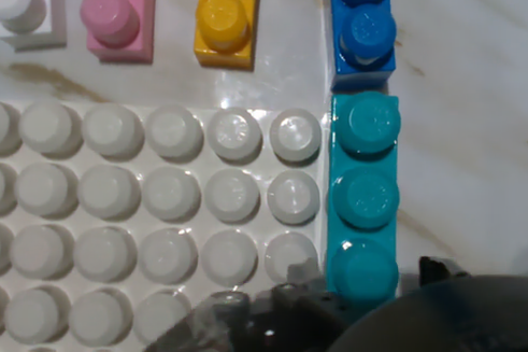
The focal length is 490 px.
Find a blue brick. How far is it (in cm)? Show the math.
Location: (361, 272)
Opposite edges: (328, 200), (398, 201)
Size in the image = √((398 - 328)² + (201 - 200)²) = 70 px
Physical size ≈ 3.1 cm
Distance from the camera = focal length · physical size / size in the image = 490 · 3.1 / 70 = 21.7 cm
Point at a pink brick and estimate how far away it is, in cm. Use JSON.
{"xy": [111, 24], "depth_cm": 25.4}
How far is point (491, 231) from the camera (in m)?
0.28
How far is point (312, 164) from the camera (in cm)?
25.6
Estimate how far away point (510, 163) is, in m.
0.28
